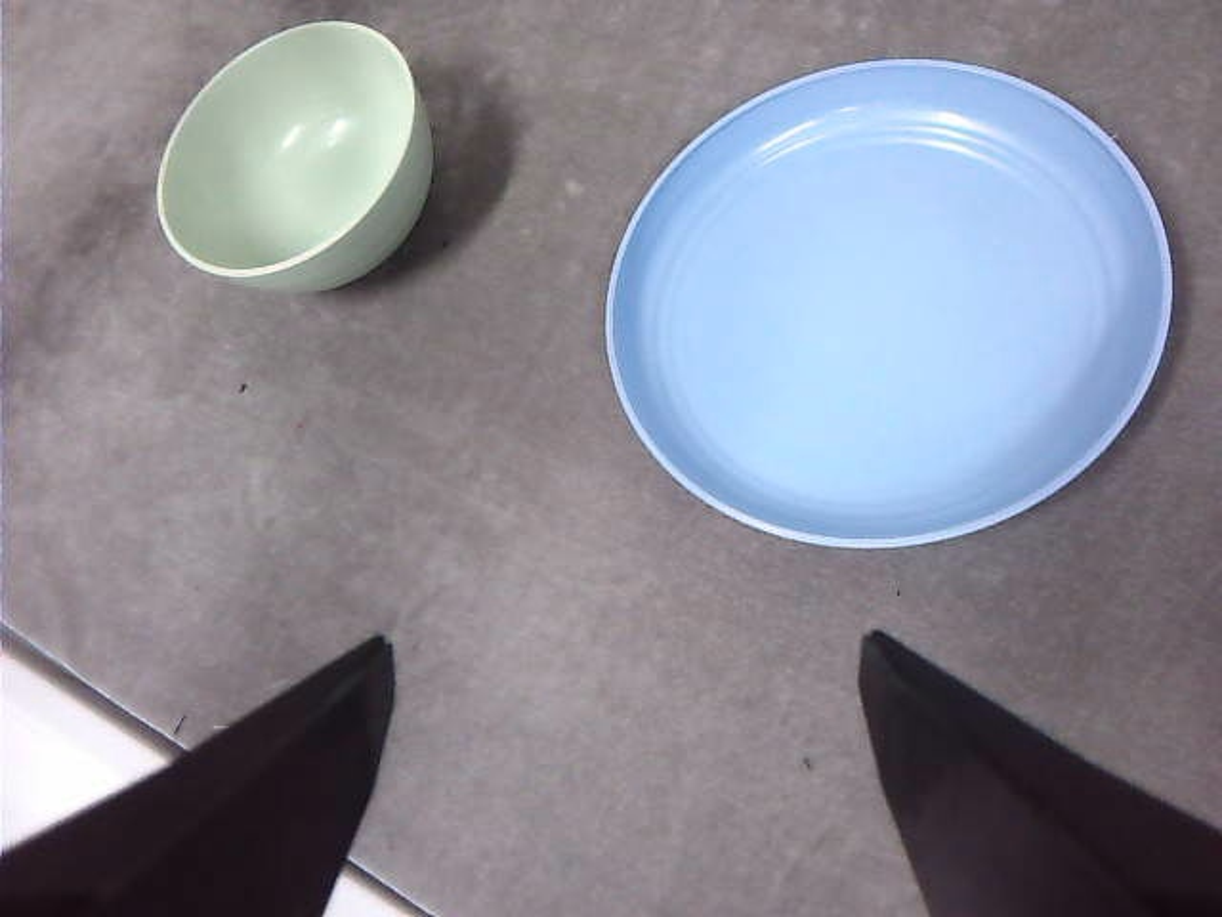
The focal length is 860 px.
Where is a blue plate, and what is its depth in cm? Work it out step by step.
Location: (888, 300)
Edges: (608, 303), (1169, 303)
Size in the image = 1169 - 608 = 561 px
True size: about 19.9 cm
Depth = focal length * true size / size in the image = 860 * 19.9 / 561 = 30.5 cm
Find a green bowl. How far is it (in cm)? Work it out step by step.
Location: (294, 176)
Edges: (165, 155), (432, 155)
Size in the image = 432 - 165 = 267 px
True size: about 12.8 cm
Depth = focal length * true size / size in the image = 860 * 12.8 / 267 = 41.2 cm
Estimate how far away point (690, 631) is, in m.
0.324
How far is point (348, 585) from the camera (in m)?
0.372
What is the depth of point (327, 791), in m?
0.101
